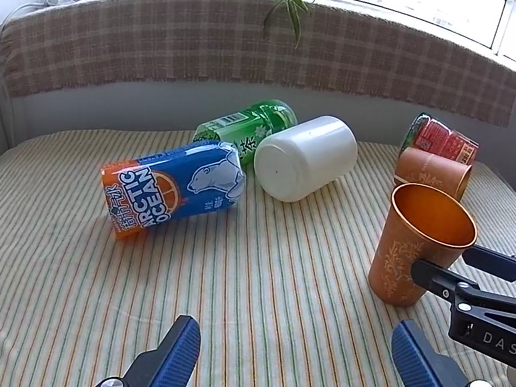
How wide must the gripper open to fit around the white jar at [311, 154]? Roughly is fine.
7 cm

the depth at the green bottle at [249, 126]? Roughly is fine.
33 cm

